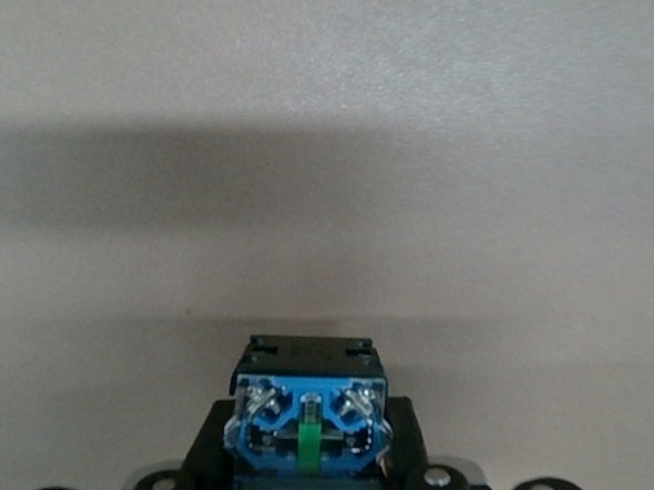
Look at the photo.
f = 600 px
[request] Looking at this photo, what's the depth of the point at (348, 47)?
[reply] About 156 mm.
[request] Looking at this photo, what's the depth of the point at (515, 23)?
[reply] About 155 mm.
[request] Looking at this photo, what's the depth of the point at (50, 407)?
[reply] About 176 mm.
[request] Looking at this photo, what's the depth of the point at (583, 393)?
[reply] About 178 mm.
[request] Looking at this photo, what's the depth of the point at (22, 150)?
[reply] About 160 mm.
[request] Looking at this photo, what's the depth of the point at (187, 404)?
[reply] About 177 mm.
